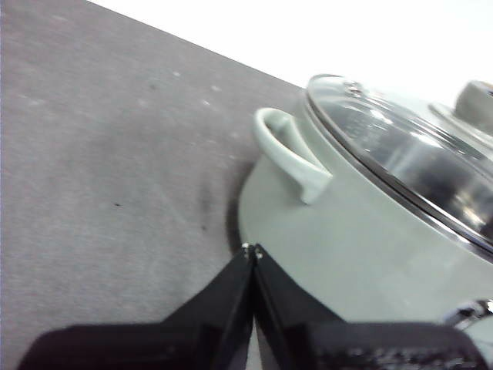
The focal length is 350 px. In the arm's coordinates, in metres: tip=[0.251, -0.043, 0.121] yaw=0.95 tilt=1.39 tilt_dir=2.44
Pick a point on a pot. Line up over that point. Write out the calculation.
Pot: at (367, 196)
Spot straight below the gripper: below the picture
Error right in the picture ≈ 0.061 m
Error up in the picture ≈ 0.059 m
Picture right, in the arm's axes = (cos(yaw), sin(yaw)) = (cos(0.95), sin(0.95)) = (0.582, 0.813)
Picture up, in the arm's axes = (-sin(yaw), cos(yaw)) = (-0.813, 0.582)
Move = error right × picture right + error up × picture up = 0.061 × (0.582, 0.813) + 0.059 × (-0.813, 0.582) = (-0.012, 0.084) m
Goal = tip + move = (0.251, -0.043) + (-0.012, 0.084) = (0.239, 0.041) m
Distance to move = √((-0.012)² + 0.084²) = 0.085 m
Lined up before the move (within 0.02 m)? 0.085 ≥ 0.02, so no
